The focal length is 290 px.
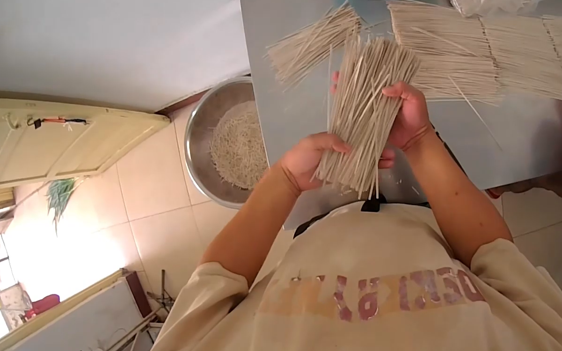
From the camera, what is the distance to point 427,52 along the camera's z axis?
0.60 meters

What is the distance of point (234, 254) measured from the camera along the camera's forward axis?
42.2cm

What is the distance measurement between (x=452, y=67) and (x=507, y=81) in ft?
0.55

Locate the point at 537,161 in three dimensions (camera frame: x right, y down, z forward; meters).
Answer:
(0.937, -0.072, 0.751)

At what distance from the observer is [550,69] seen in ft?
1.66

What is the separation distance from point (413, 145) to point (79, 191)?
244.5 centimetres

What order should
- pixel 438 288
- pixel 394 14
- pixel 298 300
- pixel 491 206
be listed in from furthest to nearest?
pixel 394 14, pixel 491 206, pixel 298 300, pixel 438 288

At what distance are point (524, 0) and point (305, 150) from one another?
2.590 feet

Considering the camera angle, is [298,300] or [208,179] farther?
[208,179]

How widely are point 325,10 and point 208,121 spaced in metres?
1.14

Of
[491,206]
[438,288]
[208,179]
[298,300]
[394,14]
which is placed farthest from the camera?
[208,179]

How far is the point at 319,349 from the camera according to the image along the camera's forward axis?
21.0 centimetres

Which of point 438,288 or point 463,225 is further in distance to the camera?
point 463,225

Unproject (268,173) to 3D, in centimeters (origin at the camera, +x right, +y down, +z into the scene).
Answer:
(-2.0, -0.3, 46.5)

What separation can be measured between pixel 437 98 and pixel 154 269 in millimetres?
1949

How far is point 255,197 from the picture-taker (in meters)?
0.45

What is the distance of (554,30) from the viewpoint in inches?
19.11

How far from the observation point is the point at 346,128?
0.43 meters

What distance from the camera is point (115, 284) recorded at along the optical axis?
5.448 feet

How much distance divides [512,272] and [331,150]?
31.5cm

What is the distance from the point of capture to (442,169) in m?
0.39

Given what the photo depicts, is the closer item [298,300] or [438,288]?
[438,288]

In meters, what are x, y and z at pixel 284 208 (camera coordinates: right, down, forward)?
(0.005, 0.053, 0.463)
